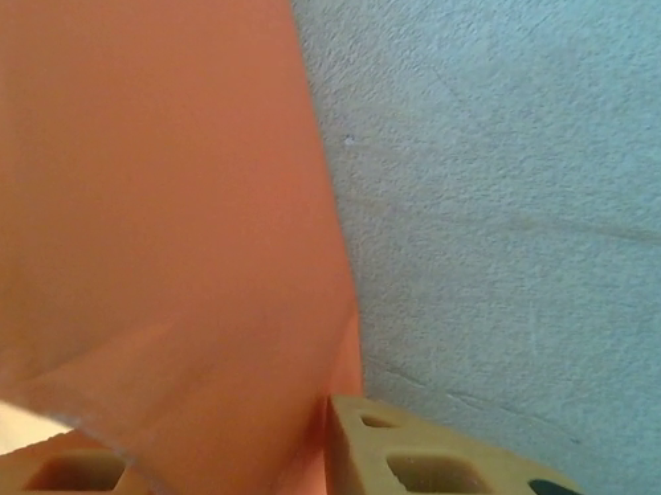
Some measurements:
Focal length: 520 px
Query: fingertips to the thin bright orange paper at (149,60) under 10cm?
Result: yes
